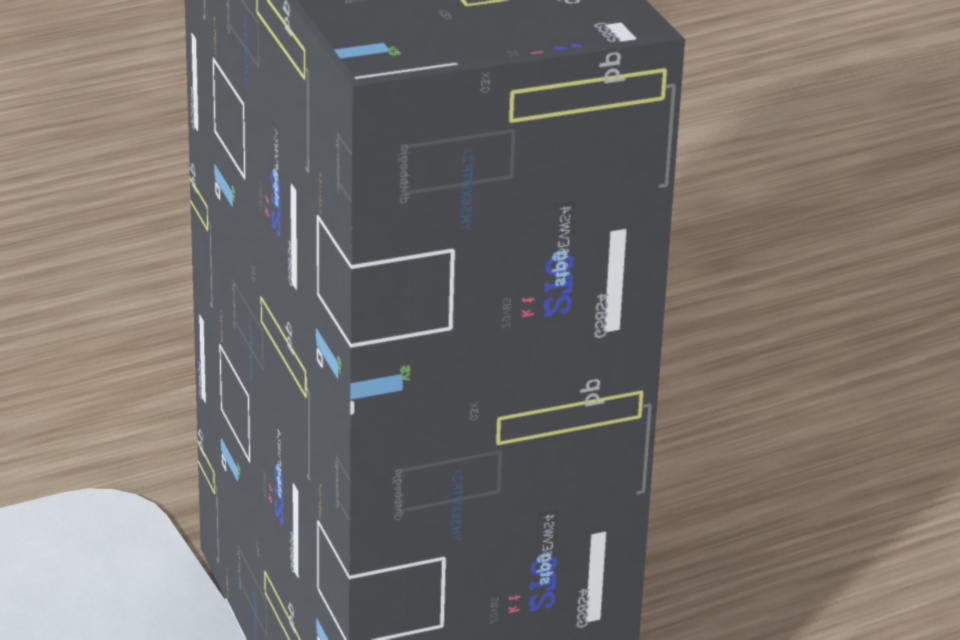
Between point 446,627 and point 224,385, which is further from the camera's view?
point 224,385

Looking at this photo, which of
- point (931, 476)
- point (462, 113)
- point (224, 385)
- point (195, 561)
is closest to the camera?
point (462, 113)

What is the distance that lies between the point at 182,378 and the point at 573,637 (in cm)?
17.5

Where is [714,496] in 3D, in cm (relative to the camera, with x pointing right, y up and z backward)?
(5.2, -3.9, -60.4)

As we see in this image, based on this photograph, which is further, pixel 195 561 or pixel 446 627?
pixel 195 561

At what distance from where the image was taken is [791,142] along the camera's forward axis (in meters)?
0.751

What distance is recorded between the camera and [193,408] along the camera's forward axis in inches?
24.73

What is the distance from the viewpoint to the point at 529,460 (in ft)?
1.538

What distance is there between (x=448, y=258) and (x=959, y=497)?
20.6cm

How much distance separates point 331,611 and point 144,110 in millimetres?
301

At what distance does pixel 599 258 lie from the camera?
0.452 meters

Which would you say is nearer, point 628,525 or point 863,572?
point 628,525

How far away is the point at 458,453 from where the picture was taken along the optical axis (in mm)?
462

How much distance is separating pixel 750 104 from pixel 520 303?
33.1 cm

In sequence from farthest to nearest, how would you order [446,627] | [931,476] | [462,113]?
[931,476]
[446,627]
[462,113]

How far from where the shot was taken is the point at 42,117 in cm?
75.0

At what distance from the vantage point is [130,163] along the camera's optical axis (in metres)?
0.729

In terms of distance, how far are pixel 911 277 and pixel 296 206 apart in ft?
0.882

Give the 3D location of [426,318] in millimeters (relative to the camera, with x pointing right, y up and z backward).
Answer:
(-9, 0, -446)

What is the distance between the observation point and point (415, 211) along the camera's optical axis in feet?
1.425

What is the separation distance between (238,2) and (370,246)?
0.210ft

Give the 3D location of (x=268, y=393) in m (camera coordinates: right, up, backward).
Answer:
(-0.039, -0.014, -0.500)

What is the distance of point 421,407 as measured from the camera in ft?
1.492
